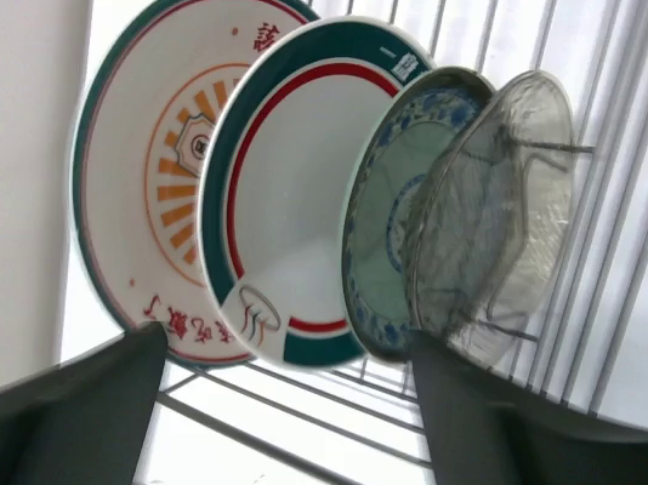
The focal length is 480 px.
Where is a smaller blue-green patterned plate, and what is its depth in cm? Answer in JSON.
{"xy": [444, 98], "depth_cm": 23.1}
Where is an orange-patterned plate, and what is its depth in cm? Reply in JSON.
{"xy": [164, 83], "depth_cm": 21.4}
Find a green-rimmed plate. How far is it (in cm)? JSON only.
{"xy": [301, 114], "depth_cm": 22.4}
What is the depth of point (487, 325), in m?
0.309
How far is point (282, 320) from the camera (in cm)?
24.8
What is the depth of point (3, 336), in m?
0.477
